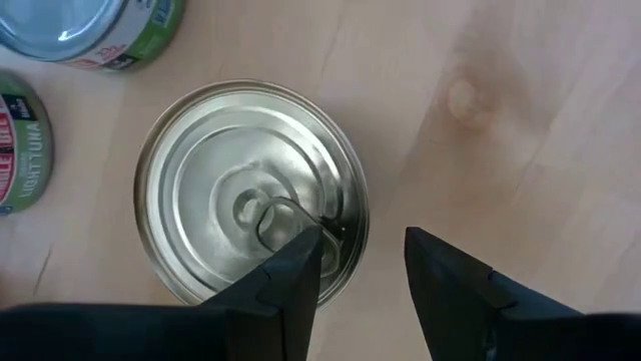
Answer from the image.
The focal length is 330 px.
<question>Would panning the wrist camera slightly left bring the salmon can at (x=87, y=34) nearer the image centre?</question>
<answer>yes</answer>
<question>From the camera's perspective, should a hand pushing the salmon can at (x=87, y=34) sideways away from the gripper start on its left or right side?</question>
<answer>right</answer>
